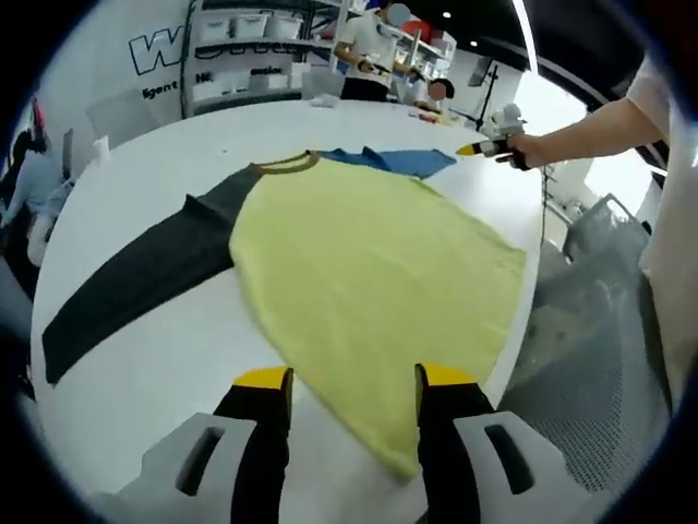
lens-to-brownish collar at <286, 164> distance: 14 in
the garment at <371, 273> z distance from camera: 9 in
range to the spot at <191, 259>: 8 in
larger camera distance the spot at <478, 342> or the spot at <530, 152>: the spot at <530, 152>
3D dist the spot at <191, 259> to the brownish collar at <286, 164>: 10 in
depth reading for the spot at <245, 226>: 10 in
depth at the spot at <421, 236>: 11 in
